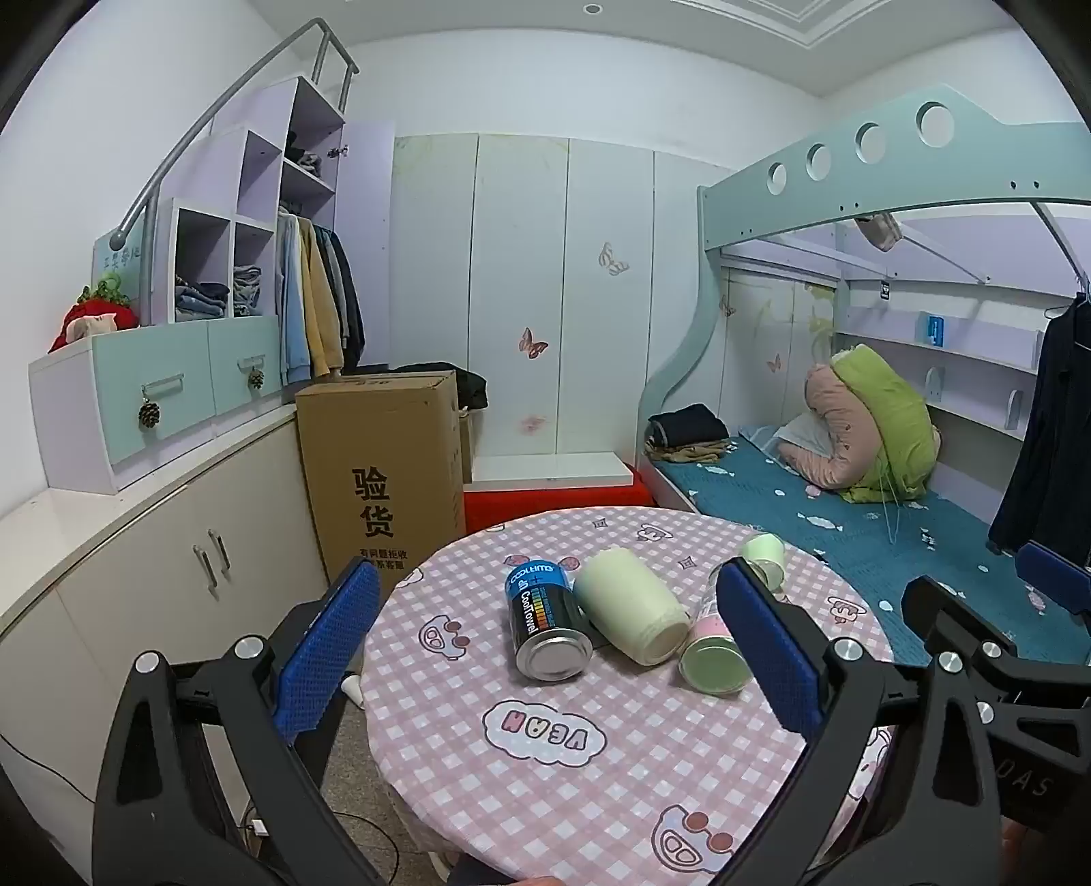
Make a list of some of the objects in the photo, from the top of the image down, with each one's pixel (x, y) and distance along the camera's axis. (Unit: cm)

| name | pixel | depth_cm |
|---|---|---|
| folded dark clothing | [249, 272] | 97.7 |
| folded dark clothing | [217, 292] | 79.2 |
| black hanging jacket | [354, 347] | 152.3 |
| folded dark clothing | [695, 423] | 170.5 |
| pink pillow | [856, 438] | 126.8 |
| brown cardboard box | [382, 456] | 111.5 |
| green pillow | [901, 469] | 115.8 |
| light green cup | [765, 553] | 42.9 |
| light green cup | [625, 600] | 35.3 |
| black cylindrical can | [551, 643] | 31.3 |

